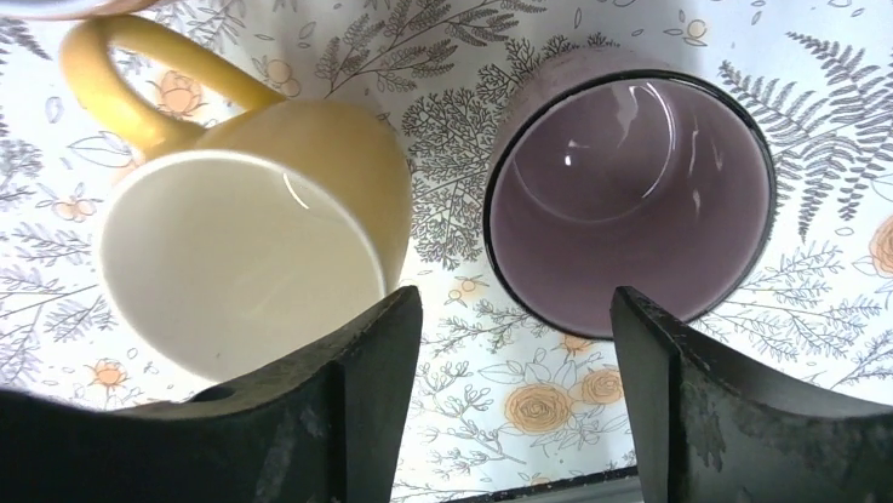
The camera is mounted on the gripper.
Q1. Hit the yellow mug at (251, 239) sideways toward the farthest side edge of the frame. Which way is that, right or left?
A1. Right

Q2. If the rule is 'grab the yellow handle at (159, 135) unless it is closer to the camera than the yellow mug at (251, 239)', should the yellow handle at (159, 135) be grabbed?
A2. No

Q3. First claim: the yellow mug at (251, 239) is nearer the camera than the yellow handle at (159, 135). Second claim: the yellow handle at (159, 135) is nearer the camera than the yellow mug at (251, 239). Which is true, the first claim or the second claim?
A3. The second claim

